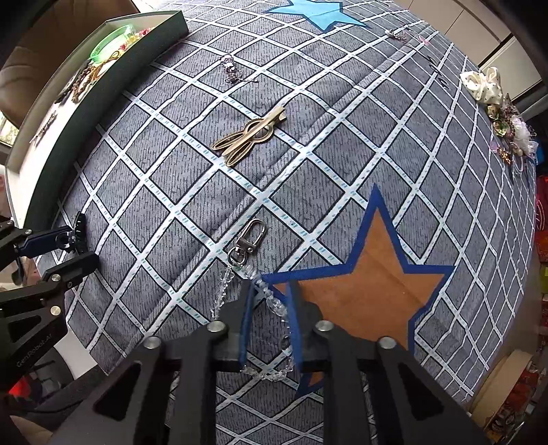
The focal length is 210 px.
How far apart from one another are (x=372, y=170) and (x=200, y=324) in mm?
158

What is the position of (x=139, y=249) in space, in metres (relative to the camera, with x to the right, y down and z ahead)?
(-0.092, 0.011, 0.129)

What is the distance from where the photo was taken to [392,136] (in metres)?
0.133

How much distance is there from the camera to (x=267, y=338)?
0.410 feet

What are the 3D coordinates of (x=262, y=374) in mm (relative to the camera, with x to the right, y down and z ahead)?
(-4, 99, 123)

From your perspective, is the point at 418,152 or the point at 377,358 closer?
the point at 377,358

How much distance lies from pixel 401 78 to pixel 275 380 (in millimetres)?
292

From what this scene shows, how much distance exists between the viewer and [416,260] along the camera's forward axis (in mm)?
127

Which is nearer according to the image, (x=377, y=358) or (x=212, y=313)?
(x=377, y=358)

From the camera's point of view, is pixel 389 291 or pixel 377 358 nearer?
pixel 377 358

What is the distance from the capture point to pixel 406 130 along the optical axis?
0.133 metres

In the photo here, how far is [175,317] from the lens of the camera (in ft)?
0.411

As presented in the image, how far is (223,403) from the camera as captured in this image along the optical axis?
12.2 cm

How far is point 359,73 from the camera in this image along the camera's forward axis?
0.447ft

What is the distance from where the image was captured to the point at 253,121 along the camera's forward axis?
0.132 metres

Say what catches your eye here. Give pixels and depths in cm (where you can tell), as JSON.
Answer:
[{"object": "clear faceted bead chain", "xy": [274, 308]}, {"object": "cream fabric bow", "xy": [483, 86]}, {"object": "silver lobster clasp", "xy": [248, 238], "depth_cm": 12.9}, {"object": "flat brass-coloured looped hair clip", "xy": [248, 135], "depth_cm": 12.9}]

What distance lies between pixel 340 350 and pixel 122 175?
0.587 feet

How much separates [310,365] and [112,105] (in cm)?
25.4
